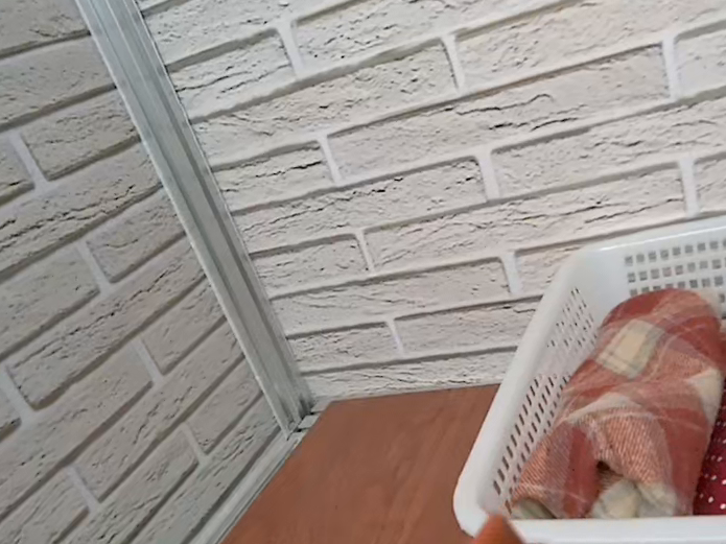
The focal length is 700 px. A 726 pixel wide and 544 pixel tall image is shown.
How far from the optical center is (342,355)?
2.597 feet

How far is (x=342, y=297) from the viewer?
0.759 m

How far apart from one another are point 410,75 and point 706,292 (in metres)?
0.303

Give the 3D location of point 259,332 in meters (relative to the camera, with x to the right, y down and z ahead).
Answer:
(-0.103, 0.065, 0.797)

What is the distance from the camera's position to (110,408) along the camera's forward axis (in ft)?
2.137

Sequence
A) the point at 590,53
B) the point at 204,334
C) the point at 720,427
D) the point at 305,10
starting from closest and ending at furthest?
the point at 720,427 < the point at 590,53 < the point at 305,10 < the point at 204,334

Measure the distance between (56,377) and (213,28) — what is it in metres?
0.312

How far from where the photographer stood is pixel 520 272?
65.6 cm

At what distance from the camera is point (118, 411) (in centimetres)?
65.8

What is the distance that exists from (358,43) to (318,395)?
1.241 feet

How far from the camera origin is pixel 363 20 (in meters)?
0.621

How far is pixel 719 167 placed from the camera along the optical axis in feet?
1.743

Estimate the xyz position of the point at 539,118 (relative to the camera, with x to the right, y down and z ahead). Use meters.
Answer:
(0.152, -0.119, 0.584)

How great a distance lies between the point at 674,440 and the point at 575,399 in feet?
0.346

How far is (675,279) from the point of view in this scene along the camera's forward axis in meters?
0.576

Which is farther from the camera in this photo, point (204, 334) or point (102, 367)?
point (204, 334)

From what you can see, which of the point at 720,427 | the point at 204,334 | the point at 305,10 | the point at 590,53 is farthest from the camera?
the point at 204,334

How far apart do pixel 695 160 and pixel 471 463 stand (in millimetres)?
315

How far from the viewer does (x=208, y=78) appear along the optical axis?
0.714 metres

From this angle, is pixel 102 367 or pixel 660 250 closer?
pixel 660 250

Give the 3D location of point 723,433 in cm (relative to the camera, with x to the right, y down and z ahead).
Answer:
(22.5, 9.5, 39.8)

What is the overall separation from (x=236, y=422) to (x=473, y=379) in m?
0.253
